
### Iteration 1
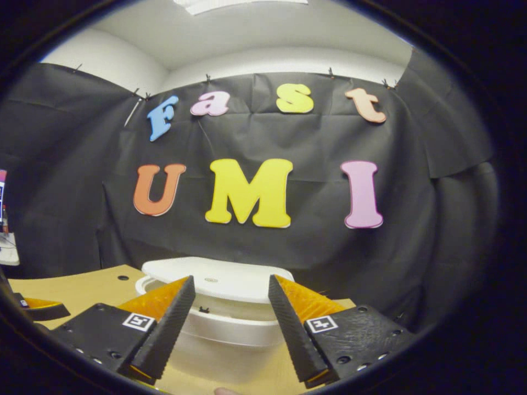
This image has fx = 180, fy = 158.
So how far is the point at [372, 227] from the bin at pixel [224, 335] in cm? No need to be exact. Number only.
66
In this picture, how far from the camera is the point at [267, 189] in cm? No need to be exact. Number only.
70

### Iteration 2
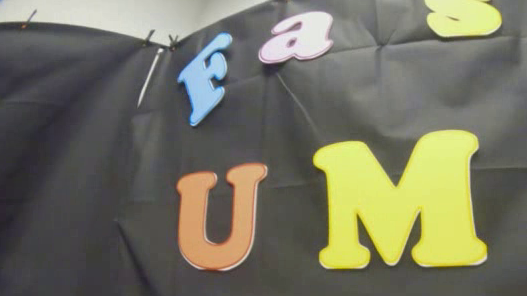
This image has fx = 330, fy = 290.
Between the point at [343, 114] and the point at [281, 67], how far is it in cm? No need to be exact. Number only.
28
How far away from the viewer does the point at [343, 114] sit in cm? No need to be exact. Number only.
72
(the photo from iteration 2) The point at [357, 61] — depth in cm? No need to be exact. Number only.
77
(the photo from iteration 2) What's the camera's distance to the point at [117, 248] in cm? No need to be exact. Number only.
99
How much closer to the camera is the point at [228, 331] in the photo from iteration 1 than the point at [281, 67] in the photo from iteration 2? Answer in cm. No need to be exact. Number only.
78
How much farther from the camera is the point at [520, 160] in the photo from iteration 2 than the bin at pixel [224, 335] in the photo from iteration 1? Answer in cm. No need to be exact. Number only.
34
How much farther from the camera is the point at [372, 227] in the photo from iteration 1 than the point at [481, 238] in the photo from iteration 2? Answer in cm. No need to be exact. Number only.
12
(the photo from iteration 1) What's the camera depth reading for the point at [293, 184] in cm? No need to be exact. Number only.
69
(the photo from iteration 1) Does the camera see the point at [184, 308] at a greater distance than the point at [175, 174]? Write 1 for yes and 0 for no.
0
